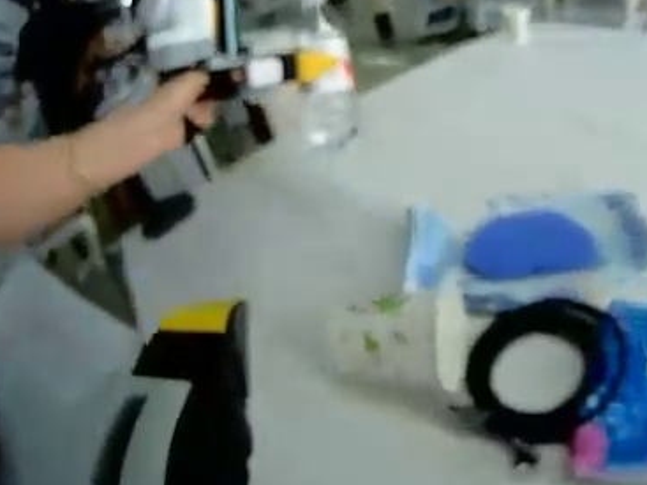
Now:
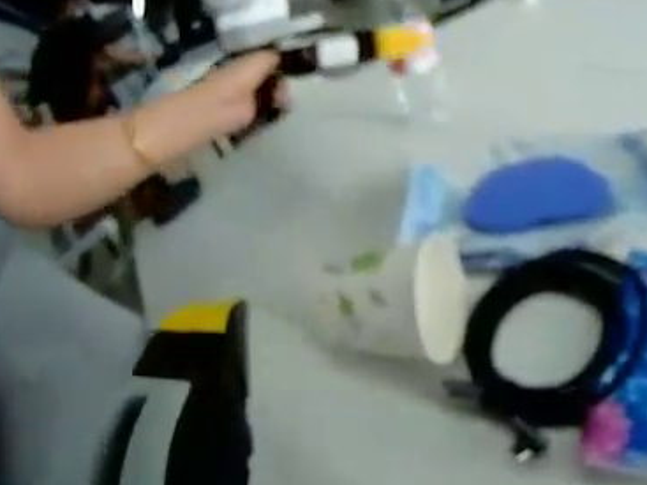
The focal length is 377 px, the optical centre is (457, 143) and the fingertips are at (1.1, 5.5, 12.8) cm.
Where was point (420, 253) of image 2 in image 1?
[438, 300]
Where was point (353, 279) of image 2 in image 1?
[375, 319]
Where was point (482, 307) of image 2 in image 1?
[481, 343]
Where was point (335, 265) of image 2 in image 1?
[357, 305]
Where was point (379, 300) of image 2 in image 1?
[401, 339]
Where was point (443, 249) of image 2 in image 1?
[454, 295]
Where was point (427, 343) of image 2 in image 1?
[442, 376]
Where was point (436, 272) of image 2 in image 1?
[448, 315]
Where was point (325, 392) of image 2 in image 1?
[335, 415]
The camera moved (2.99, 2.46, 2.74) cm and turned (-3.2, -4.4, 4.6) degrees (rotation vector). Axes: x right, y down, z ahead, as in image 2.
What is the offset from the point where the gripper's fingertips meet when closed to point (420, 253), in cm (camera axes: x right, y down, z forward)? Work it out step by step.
In image 1: (438, 300)
Lens distortion: small
With the camera's turn undone = (438, 300) rotated by (3.2, 4.4, -4.6) degrees = (479, 276)
Parallax in x = 479 − 420 = 59 px
Pixels from centre = 479 − 457 = 22 px
Depth = (focal length × move right − pixels from centre × move ahead) ÷ parallax = (377 × 2.99 − 22 × 2.74) ÷ 59 = (1127.23 − 60.28) ÷ 59 = 1066.95 ÷ 59 = 18.1 cm
Right of the camera ≈ -1.8 cm
Down from the camera ≈ 5.5 cm
Offset = (right, down, depth) − fingertips = (-1.8, 5.5, 18.1) − (1.1, 5.5, 12.8) = (-2.9, 0.0, 5.3) cm
Would closing now pinch that exact spot? no
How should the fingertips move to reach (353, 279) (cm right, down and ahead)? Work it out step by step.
In image 1: (375, 319)
Lens distortion: large, but it mostly cancels out here
With the camera's turn undone = (375, 319) rotated by (3.2, 4.4, -4.6) degrees = (419, 297)
Parallax in x = 419 − 353 = 66 px
Pixels from centre = 419 − 457 = -38 px
Depth = (focal length × move right − pixels from centre × move ahead) ÷ parallax = (377 × 2.99 − (-38) × 2.74) ÷ 66 = (1127.23 − (-104.12)) ÷ 66 = 1231.35 ÷ 66 = 18.7 cm
Right of the camera ≈ -5.6 cm
Down from the camera ≈ 7.3 cm
Offset = (right, down, depth) − fingertips = (-5.6, 7.3, 18.7) − (1.1, 5.5, 12.8) = (-6.7, 1.8, 5.9) cm
Would closing now pinch that exact spot? no
